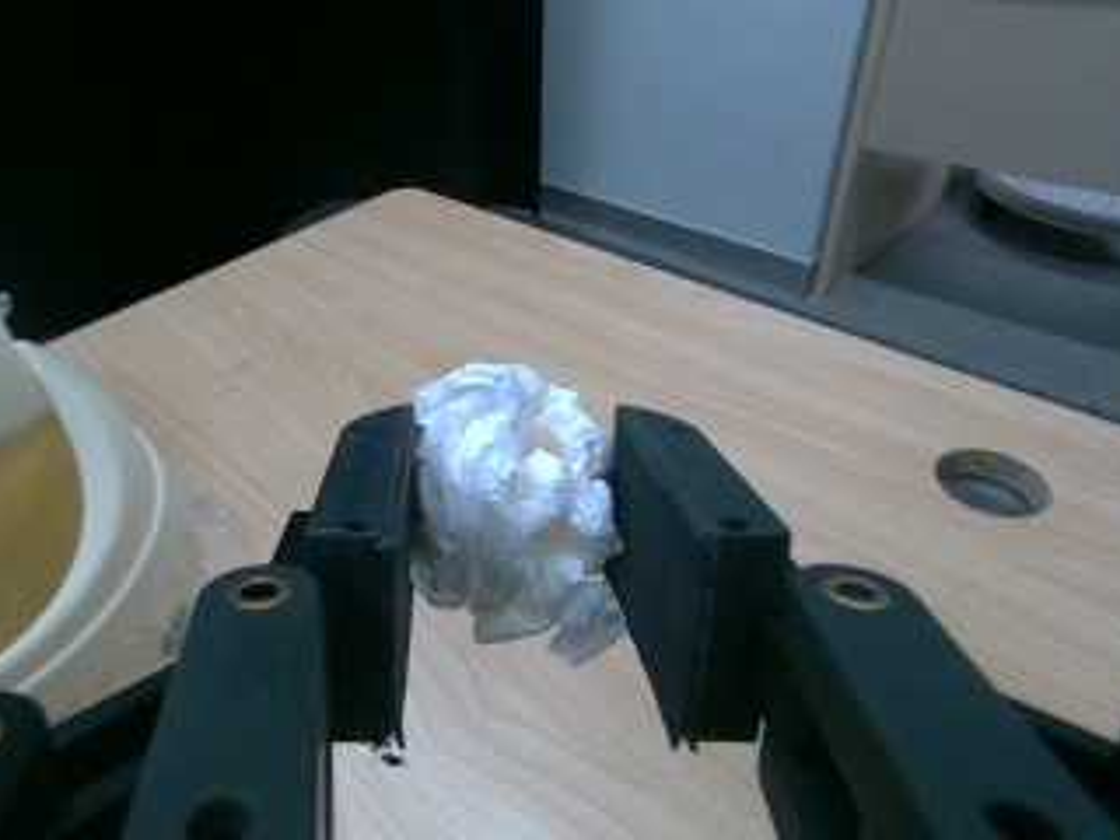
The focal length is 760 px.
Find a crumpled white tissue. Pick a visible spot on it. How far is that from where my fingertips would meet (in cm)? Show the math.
Where the fingertips would meet: at (510, 463), depth: about 11.2 cm
Crumpled white tissue: at (516, 488), depth: about 9.3 cm
Ahead = object depth - fingertip depth = 9.3 - 11.2 = -1.9 cm
Right of the fingertips: about -0.1 cm
Down from the fingertips: about 0.2 cm
Distance = sqrt(ahead^2 + right^2 + down^2) = sqrt((-1.9)^2 + (-0.1)^2 + 0.2^2) = 1.9 cm
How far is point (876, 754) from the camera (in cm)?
5.3
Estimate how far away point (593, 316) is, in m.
0.529
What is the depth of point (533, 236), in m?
0.631
